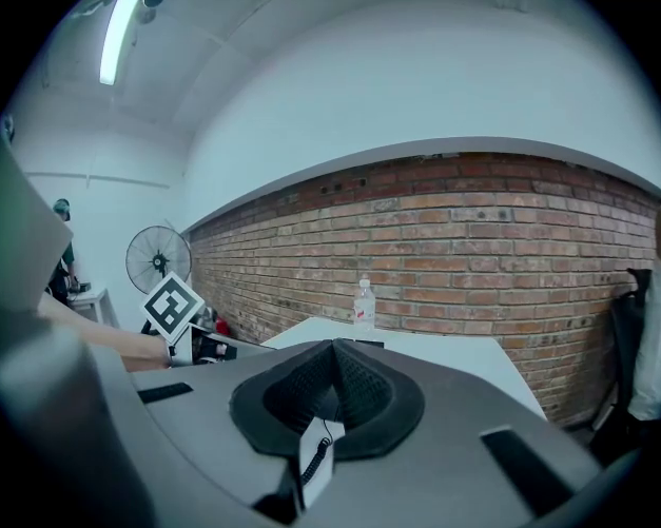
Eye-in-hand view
Query: Looking at this photo, what's the depth of pixel (405, 196) (centimetres)?
Result: 56.1 centimeters.
Query: closer to camera: pixel (446, 212) or pixel (261, 313)?
Result: Pixel (446, 212).
Query: Which is the closer of the two, pixel (237, 272) or pixel (329, 357)?
Result: Pixel (329, 357).
